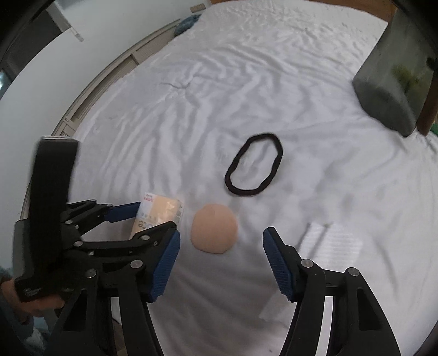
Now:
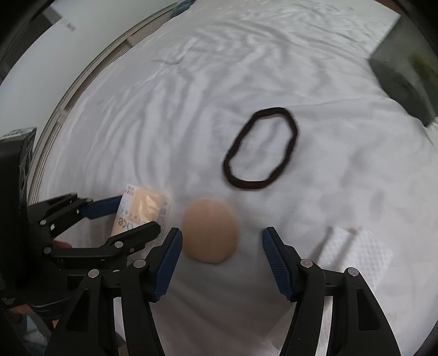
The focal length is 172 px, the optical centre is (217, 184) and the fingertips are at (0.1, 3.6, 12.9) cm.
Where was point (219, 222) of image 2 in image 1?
[223, 220]
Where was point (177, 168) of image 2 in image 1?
[187, 180]
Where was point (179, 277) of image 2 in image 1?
[188, 266]
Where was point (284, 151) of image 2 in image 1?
[271, 167]
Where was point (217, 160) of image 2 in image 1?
[220, 174]
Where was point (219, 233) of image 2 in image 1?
[222, 229]
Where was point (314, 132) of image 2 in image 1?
[295, 151]
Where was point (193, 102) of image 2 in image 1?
[200, 126]
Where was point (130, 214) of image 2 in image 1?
[150, 216]
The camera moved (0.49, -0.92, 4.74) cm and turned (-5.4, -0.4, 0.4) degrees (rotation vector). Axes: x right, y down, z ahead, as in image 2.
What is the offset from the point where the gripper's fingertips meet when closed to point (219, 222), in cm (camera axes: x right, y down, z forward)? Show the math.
Same point in image 1: (223, 220)
Lens distortion: small
Corrected for the turn = (223, 220) rotated by (5.4, 0.4, -0.4) degrees = (224, 203)
Parallax in y = 203 - 222 = -19 px
Pixels from centre = 203 - 184 = 19 px
Depth = (focal length * move down - pixels from centre * move ahead) / parallax = (172 * (-0.92) - 19 * 4.74) / (-19) = (-158.24 - 90.06) / (-19) = -248.3 / (-19) = 13.1 cm
Right of the camera = (x - centre x) * depth / focal length = (219 - 217) * 13.1 / 172 = 0.2 cm
Down from the camera = (y - centre y) * depth / focal length = (222 - 184) * 13.1 / 172 = 2.9 cm
Offset = (right, down, depth) - fingertips = (0.2, 2.9, 13.1) - (0.1, 3.6, 12.9) = (0.1, -0.7, 0.2) cm
If I closed now, would that point be between the fingertips? yes
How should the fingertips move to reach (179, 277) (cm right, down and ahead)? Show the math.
Same point in image 1: (188, 266)
Lens distortion: too large to triangulate
Estimated depth: about 13.7 cm
Right of the camera: about -3.4 cm
Down from the camera: about 8.5 cm
Offset = (right, down, depth) - fingertips = (-3.4, 8.5, 13.7) - (0.1, 3.6, 12.9) = (-3.5, 4.9, 0.8) cm
If I closed now, would that point be between the fingertips? no
